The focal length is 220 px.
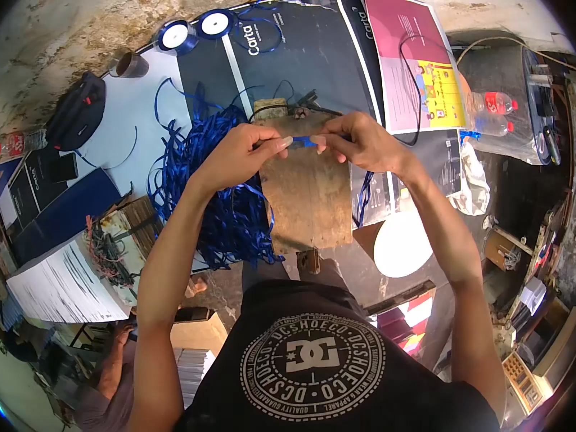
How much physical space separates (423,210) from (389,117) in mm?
288

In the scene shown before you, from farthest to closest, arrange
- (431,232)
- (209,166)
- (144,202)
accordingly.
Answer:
1. (144,202)
2. (431,232)
3. (209,166)

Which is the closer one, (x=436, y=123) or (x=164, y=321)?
(x=164, y=321)

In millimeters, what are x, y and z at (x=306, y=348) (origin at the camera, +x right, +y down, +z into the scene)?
(29, 189, 275)

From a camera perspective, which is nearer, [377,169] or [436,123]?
[377,169]

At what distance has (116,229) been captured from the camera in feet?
1.13

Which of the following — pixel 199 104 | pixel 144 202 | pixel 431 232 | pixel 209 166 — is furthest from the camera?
pixel 144 202

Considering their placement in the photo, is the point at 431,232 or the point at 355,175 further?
the point at 355,175

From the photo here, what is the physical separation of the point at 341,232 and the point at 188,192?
28.8 cm

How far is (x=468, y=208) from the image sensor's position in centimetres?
96.0

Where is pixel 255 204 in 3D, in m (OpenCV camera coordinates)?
(-0.069, -0.025, 0.460)

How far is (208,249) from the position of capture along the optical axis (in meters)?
0.50

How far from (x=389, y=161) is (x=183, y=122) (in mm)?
410

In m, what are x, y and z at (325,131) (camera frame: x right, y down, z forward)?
(0.051, -0.115, 0.281)

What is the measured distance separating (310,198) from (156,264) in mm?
272

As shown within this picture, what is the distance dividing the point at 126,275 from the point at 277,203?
1.201 ft

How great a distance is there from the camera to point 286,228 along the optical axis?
0.40m

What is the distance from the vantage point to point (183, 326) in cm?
153.6

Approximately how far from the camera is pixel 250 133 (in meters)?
0.26

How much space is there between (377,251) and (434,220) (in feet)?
2.17

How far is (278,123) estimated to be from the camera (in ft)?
1.11

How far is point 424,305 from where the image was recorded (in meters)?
1.88

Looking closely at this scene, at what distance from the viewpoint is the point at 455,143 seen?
489 millimetres
